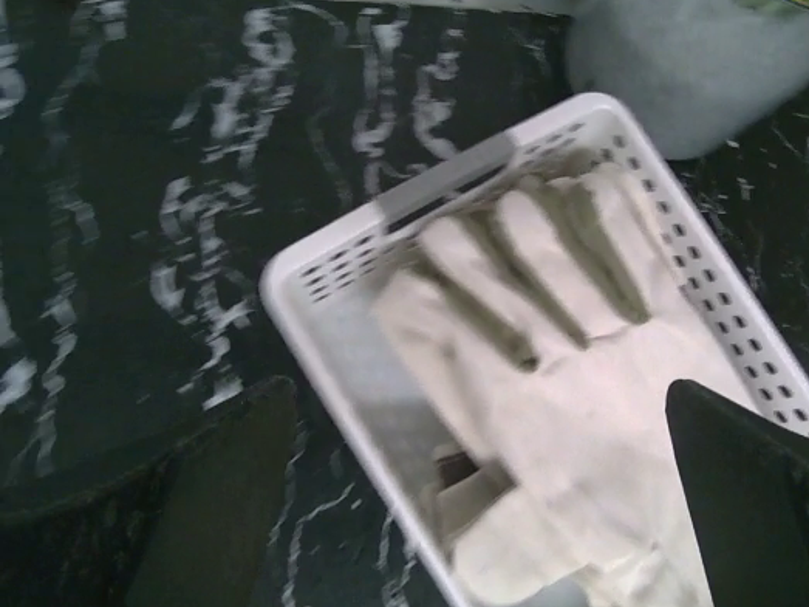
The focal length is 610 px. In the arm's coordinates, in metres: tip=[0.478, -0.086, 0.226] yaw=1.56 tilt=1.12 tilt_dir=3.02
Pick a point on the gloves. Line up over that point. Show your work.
Gloves: at (574, 358)
Where the gripper would land: (406, 432)
Offset right in the image ≈ 0.077 m
Offset up in the image ≈ 0.034 m
Image right, in the arm's axes = (cos(yaw), sin(yaw)) = (cos(1.56), sin(1.56)) = (0.011, 1.000)
Image up, in the arm's axes = (-sin(yaw), cos(yaw)) = (-1.000, 0.011)
Move = offset right * image right + offset up * image up = 0.077 * (0.011, 1.000) + 0.034 * (-1.000, 0.011) = (-0.033, 0.077) m
Target = tip + move = (0.478, -0.086) + (-0.033, 0.077) = (0.445, -0.009) m
Distance to move = sqrt((-0.033)^2 + 0.077^2) = 0.084 m
Lined up before moving (within 0.02 m)? 0.084 >= 0.02, so no
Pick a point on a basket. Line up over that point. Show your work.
Basket: at (310, 288)
Where the gripper would land: (406, 432)
Offset right in the image ≈ -0.055 m
Offset up in the image ≈ 0.069 m
Image right, in the arm's axes = (cos(yaw), sin(yaw)) = (cos(1.56), sin(1.56)) = (0.011, 1.000)
Image up, in the arm's axes = (-sin(yaw), cos(yaw)) = (-1.000, 0.011)
Move = offset right * image right + offset up * image up = -0.055 * (0.011, 1.000) + 0.069 * (-1.000, 0.011) = (-0.070, -0.054) m
Target = tip + move = (0.478, -0.086) + (-0.070, -0.054) = (0.408, -0.140) m
Distance to move = sqrt((-0.070)^2 + (-0.054)^2) = 0.088 m
Lined up before moving (within 0.02 m)? 0.088 >= 0.02, so no
